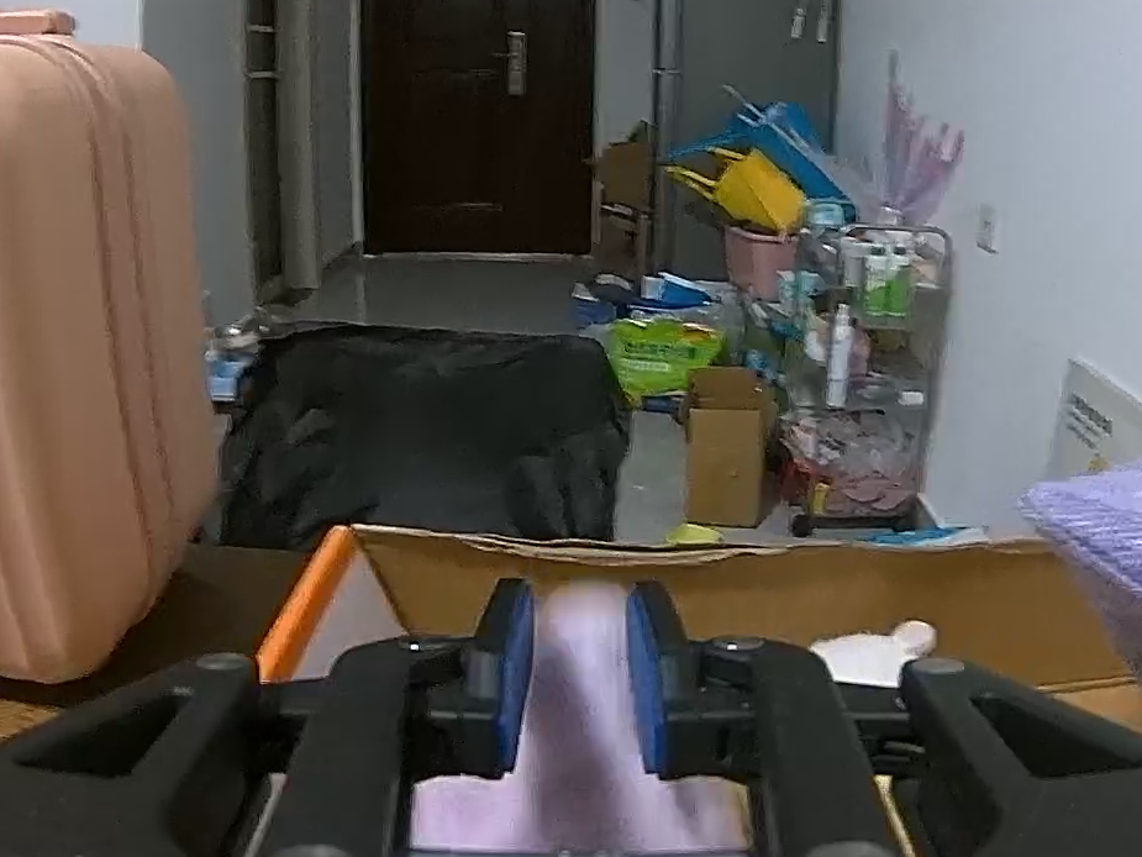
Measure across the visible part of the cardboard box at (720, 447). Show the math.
True span ≈ 17.5 cm
Edges: (687, 447), (767, 447)
Apparent span = 767 - 687 = 80 px
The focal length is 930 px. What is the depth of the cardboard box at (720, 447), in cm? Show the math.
Distance from the camera = focal length * true span / apparent span = 930 * 17.5 / 80 = 203.4 cm
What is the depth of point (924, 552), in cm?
29.8
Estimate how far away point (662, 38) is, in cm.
268.0
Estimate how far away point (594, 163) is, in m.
4.556
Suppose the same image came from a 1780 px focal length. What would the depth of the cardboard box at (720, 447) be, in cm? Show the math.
Distance from the camera = focal length * true span / apparent span = 1780 * 17.5 / 80 = 389.4 cm
